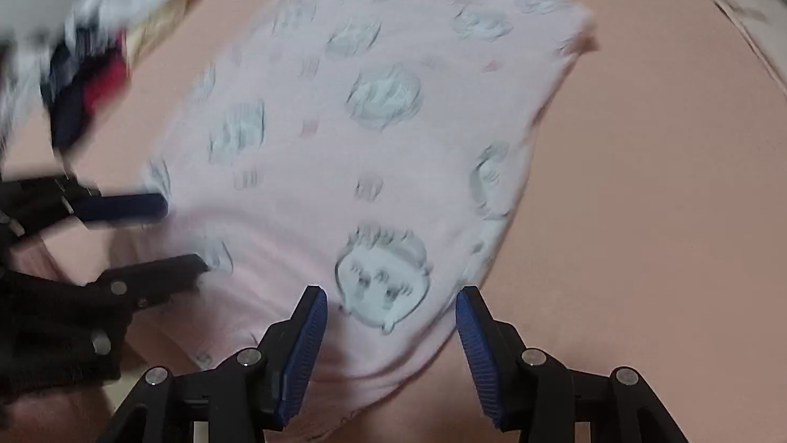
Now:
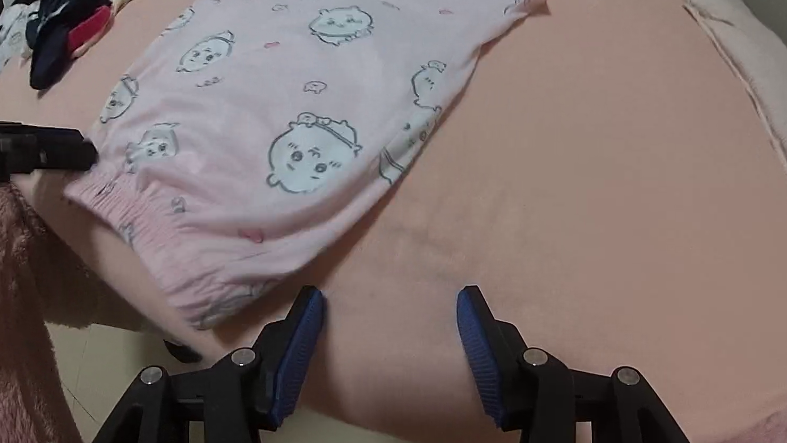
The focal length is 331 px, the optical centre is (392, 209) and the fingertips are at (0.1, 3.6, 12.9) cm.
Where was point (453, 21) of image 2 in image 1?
[502, 80]
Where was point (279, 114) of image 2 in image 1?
[336, 225]
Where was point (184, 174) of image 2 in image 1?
[250, 298]
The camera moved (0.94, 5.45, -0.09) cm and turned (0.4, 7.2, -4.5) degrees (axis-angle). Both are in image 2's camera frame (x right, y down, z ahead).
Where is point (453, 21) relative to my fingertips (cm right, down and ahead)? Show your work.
In image 1: (502, 80)
Lens distortion: too large to triangulate
Depth by eye ≈ 19.6 cm
Right of the camera ≈ 4.2 cm
Down from the camera ≈ -12.7 cm
From the fingertips = (right, down, depth) - fingertips = (4.2, -12.7, 19.6) - (0.1, 3.6, 12.9) = (4.1, -16.3, 6.7) cm
Between the fingers? no
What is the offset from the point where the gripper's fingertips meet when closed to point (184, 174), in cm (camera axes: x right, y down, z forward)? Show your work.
In image 1: (250, 298)
Lens distortion: too large to triangulate
Depth by eye ≈ 13.4 cm
Right of the camera ≈ -9.9 cm
Down from the camera ≈ -1.7 cm
From the fingertips = (right, down, depth) - fingertips = (-9.9, -1.7, 13.4) - (0.1, 3.6, 12.9) = (-10.0, -5.3, 0.5) cm
Between the fingers? no
